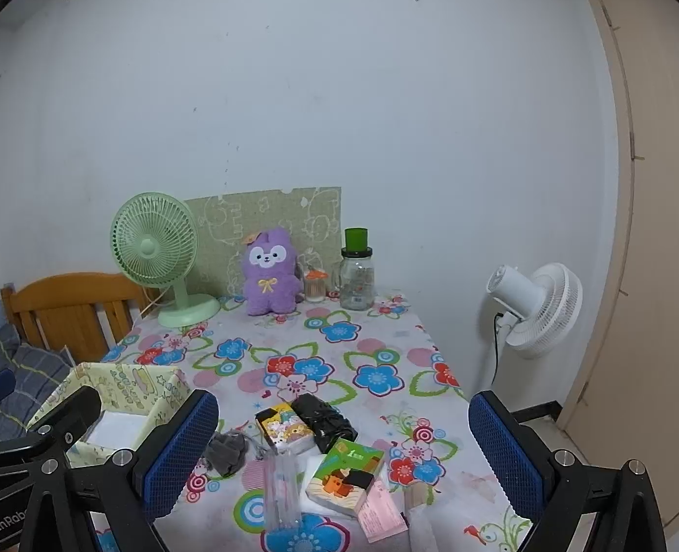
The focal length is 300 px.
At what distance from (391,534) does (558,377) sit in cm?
128.5

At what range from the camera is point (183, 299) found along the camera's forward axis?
0.693 meters

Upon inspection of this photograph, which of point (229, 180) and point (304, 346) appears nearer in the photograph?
point (304, 346)

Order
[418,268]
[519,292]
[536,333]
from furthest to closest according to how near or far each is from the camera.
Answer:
[418,268], [519,292], [536,333]

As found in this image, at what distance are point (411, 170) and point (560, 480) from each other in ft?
2.617

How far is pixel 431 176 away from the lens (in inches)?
30.12

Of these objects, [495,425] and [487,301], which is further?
[487,301]

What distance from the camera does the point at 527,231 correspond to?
32.49 inches

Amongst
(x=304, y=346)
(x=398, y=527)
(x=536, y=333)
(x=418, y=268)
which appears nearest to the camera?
(x=398, y=527)

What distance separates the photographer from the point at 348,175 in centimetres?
75.5

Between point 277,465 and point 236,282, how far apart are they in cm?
61.3

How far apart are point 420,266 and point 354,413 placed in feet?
1.808

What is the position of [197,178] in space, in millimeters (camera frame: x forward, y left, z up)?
(723, 382, 272)

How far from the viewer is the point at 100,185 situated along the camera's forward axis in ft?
2.241

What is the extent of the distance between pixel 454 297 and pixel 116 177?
3.607ft

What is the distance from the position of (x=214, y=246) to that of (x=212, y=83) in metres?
0.465

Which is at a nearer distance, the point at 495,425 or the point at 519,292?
the point at 495,425

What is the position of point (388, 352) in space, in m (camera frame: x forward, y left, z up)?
(0.527, -0.089, -0.138)

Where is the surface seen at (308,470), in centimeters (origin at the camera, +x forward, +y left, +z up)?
(27.0, 3.4, -20.5)

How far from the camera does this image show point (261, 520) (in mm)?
221

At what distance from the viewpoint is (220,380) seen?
456mm

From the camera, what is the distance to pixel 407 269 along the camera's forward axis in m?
0.842

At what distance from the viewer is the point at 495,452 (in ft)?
0.249
